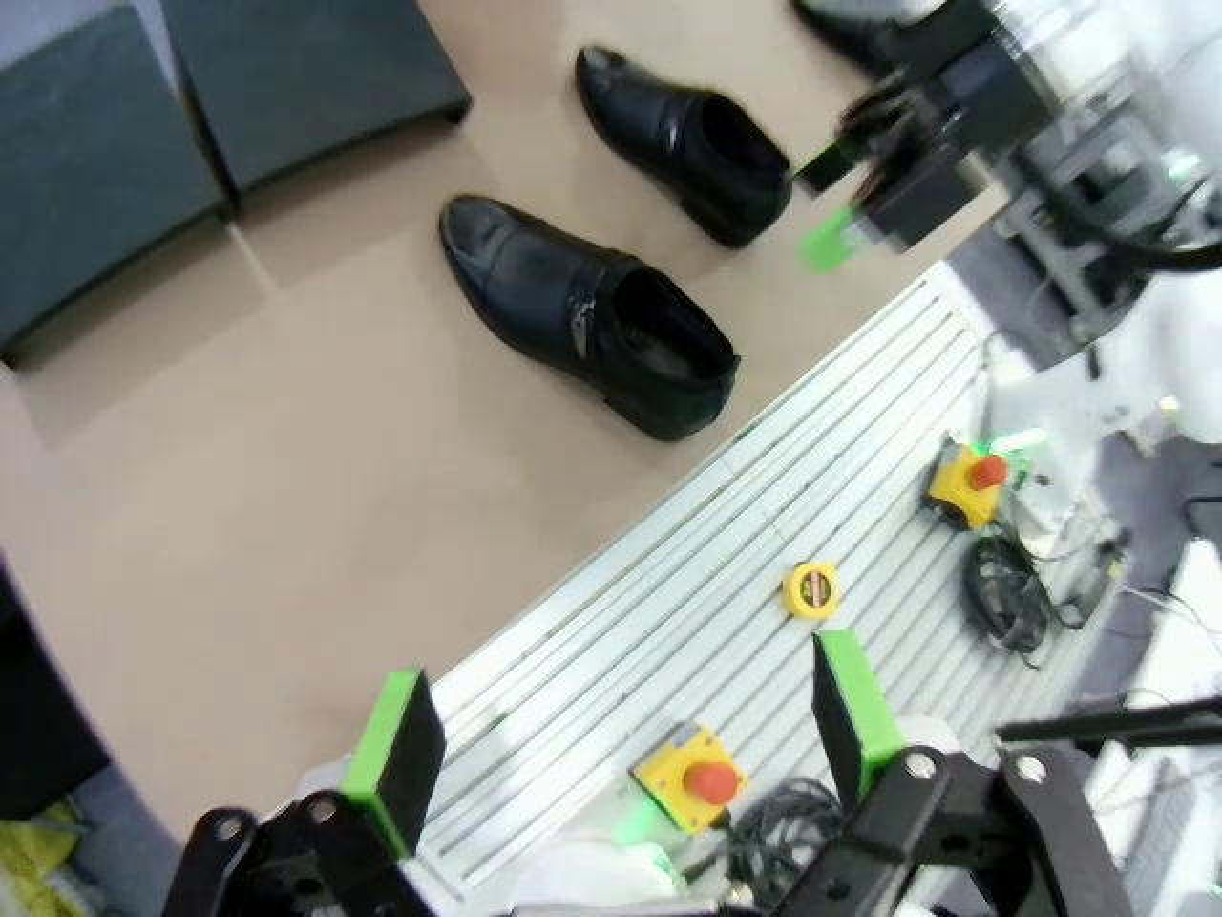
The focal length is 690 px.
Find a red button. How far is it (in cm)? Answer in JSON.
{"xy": [692, 774], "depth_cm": 56.0}
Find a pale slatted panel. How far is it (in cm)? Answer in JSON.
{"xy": [669, 612], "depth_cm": 67.0}
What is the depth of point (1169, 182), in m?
1.601
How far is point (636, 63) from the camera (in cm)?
67.7
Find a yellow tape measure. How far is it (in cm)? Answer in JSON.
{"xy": [812, 591], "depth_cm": 70.6}
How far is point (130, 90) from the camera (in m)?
0.394
